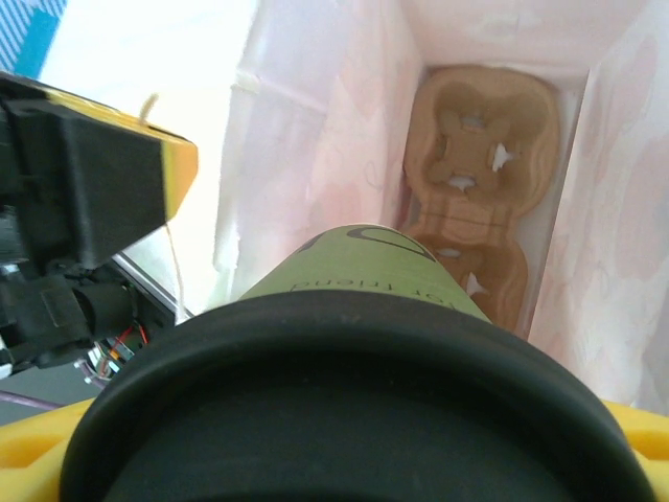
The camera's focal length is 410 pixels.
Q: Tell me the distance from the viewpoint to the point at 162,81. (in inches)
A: about 17.3 in
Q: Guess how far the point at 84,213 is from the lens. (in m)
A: about 0.147 m
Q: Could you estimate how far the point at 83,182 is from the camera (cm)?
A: about 14.3 cm
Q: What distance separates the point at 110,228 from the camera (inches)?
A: about 6.2 in
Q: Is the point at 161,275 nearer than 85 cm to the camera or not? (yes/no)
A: yes
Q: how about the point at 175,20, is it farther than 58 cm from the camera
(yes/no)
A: no
